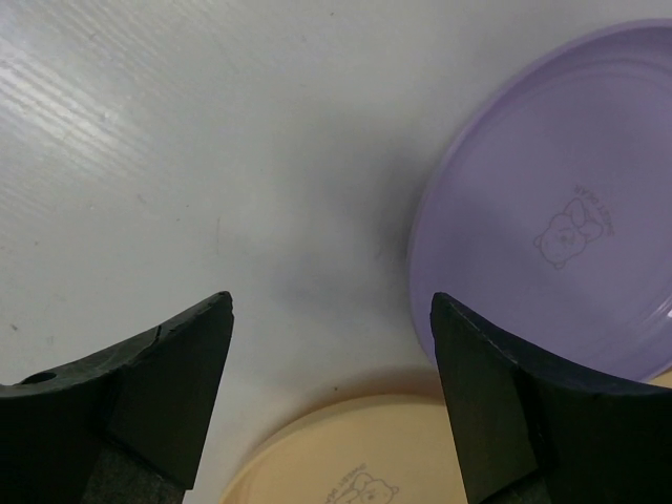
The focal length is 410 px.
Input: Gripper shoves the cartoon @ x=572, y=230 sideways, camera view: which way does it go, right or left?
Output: right
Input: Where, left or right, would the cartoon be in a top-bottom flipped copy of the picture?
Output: right
